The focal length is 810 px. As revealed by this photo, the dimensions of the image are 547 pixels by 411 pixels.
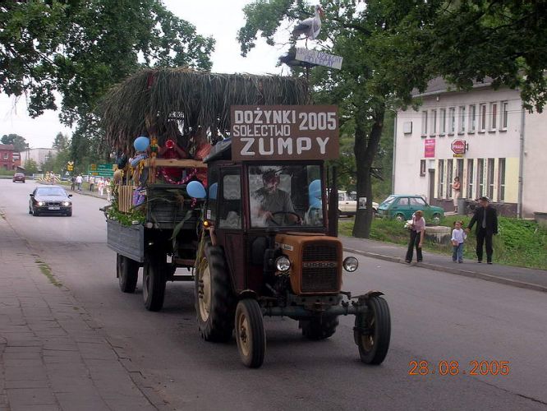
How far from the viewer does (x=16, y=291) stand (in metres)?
14.0

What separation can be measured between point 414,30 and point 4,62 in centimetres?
1015

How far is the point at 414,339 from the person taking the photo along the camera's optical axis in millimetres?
10625

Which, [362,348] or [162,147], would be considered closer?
[362,348]

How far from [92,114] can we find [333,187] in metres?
11.7

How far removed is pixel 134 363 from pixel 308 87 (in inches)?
243

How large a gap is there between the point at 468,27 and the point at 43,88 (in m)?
14.1

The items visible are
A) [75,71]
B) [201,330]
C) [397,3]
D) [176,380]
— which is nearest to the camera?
[176,380]

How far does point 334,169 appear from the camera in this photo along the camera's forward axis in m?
9.05

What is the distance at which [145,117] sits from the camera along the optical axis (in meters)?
13.0

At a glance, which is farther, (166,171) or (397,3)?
(397,3)

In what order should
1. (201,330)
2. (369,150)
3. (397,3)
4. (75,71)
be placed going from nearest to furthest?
(201,330)
(397,3)
(75,71)
(369,150)

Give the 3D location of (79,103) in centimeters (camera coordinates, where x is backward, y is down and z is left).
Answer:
(-2577, -324, 621)

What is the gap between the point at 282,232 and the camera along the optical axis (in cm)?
932

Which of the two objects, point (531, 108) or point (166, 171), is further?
point (531, 108)

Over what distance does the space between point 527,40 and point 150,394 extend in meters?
13.9

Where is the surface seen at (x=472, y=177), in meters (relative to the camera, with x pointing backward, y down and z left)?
(-52.09, -1.78, -12.87)

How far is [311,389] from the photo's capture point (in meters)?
7.83

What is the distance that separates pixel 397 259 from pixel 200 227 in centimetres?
1371

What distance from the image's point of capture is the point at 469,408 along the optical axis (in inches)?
280

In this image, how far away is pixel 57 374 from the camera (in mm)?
7738

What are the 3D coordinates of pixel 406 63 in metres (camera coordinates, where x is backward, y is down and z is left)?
(-19.08, -3.35, -3.16)

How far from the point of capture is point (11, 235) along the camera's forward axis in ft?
94.6
